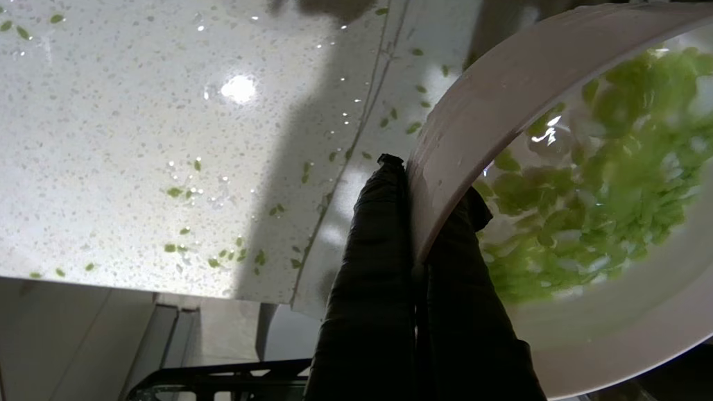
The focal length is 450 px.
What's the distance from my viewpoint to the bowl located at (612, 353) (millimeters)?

I'd say 170 millimeters.

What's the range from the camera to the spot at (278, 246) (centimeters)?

Looks like 39.2 centimeters.

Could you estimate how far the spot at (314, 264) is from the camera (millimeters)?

The camera is 402 millimeters from the spot at (314, 264).

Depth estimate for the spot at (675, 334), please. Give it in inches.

I'd estimate 6.3 inches.

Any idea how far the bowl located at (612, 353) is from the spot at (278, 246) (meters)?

I get 0.277 meters.

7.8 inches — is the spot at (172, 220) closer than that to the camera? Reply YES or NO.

NO.

